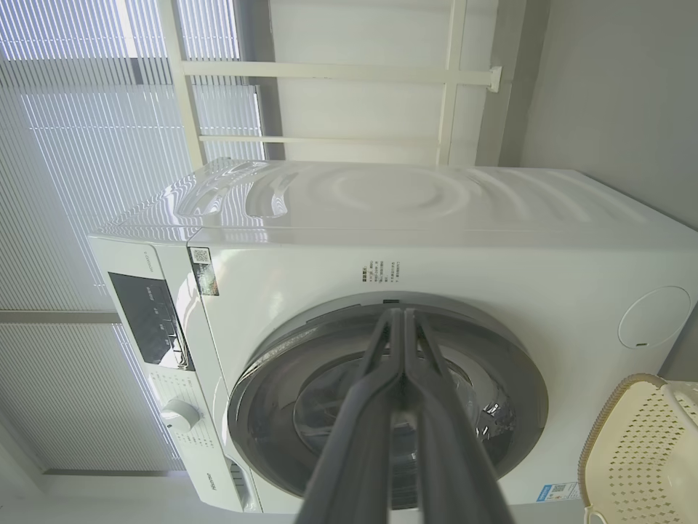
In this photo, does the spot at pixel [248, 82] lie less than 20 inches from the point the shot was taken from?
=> Nope
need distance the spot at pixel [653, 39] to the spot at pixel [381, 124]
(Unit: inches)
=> About 29.9 inches
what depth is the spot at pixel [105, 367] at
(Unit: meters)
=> About 1.889 meters
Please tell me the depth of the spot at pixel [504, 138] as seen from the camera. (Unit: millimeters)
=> About 994 millimeters
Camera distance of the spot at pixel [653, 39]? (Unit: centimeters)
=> About 51.3 centimeters
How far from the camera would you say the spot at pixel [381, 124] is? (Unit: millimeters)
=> About 1155 millimeters
